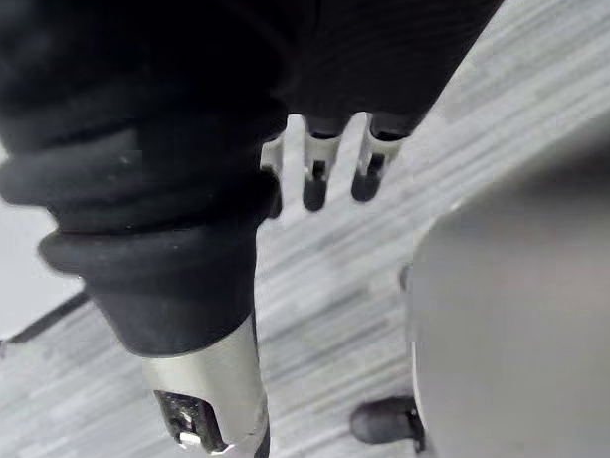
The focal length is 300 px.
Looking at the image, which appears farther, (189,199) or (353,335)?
(353,335)

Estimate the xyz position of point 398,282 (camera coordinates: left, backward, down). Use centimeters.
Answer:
(-17.0, -55.3, 9.8)

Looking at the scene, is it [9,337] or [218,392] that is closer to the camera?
[218,392]

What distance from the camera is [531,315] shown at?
107 mm

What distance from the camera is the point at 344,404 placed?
20.72 inches

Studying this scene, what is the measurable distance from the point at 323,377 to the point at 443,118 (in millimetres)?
539

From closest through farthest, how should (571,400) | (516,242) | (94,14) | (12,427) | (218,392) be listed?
(94,14), (218,392), (516,242), (571,400), (12,427)

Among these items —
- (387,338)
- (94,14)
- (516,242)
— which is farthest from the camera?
(387,338)

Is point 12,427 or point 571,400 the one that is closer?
point 571,400

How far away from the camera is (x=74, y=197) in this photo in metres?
0.045

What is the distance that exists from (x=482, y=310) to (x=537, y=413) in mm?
83

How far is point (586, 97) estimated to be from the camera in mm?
548

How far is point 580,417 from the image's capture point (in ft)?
0.452

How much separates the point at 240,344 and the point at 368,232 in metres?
0.530

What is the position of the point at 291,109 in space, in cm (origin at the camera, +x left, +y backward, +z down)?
(0.4, -8.2, -3.2)

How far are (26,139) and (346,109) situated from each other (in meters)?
0.072

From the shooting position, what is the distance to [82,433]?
62.0cm

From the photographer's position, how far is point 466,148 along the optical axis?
0.575 metres

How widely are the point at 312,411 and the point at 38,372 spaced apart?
67.7 centimetres

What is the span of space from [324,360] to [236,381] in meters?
0.522

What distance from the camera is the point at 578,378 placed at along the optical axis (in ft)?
0.456

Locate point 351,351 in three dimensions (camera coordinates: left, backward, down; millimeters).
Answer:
(-85, -544, 225)

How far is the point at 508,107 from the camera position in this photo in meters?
0.575
